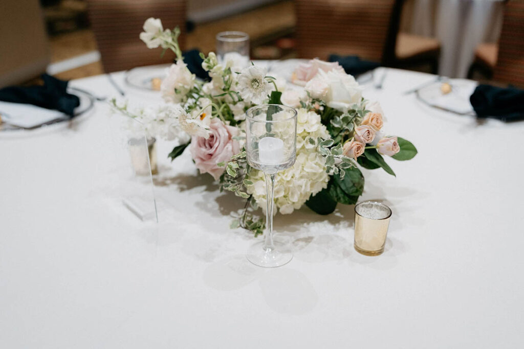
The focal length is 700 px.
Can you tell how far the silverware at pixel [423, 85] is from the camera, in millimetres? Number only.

1723

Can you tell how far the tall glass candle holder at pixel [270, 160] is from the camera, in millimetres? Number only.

1066

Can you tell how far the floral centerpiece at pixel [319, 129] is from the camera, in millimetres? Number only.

1162

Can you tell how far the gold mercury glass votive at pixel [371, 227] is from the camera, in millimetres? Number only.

1127

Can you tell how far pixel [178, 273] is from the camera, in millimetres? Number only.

1114

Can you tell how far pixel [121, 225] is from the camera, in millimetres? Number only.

1217

